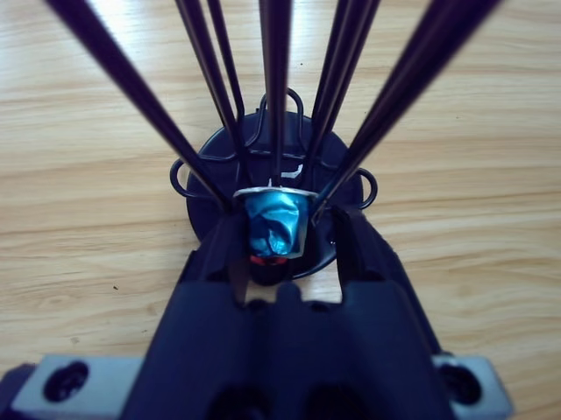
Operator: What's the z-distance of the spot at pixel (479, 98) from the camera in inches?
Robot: Measured from the camera, the spot at pixel (479, 98) is 7.8 inches away.
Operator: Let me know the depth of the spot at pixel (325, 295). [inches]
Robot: From the lens, the spot at pixel (325, 295) is about 6.6 inches away.
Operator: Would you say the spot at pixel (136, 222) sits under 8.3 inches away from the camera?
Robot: Yes
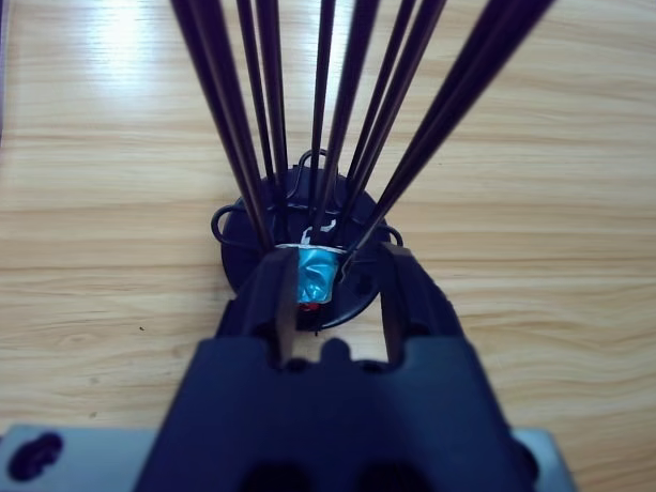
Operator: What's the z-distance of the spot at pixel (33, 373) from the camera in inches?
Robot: Measured from the camera, the spot at pixel (33, 373) is 7.0 inches away.
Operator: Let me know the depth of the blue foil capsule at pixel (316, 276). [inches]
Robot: From the lens, the blue foil capsule at pixel (316, 276) is about 5.6 inches away.
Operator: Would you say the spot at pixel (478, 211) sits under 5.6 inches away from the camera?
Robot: No
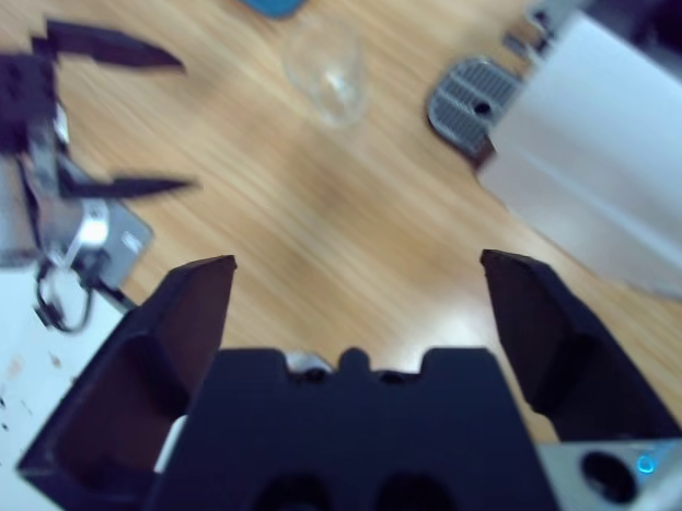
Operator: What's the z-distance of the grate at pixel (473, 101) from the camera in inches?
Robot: Measured from the camera, the grate at pixel (473, 101) is 13.3 inches away.
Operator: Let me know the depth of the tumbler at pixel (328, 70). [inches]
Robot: From the lens, the tumbler at pixel (328, 70) is about 14.3 inches away.
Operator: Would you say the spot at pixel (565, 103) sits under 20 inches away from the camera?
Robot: Yes
